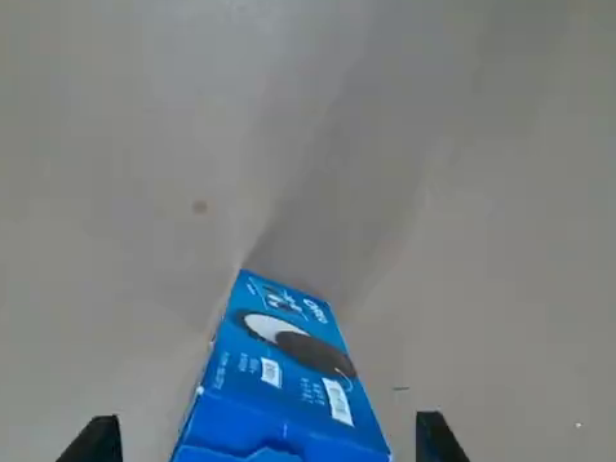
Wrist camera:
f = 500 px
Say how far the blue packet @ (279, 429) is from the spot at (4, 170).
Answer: 25.2 centimeters
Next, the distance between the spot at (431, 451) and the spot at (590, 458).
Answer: 29.5 centimeters
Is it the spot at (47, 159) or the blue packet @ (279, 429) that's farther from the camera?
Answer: the spot at (47, 159)
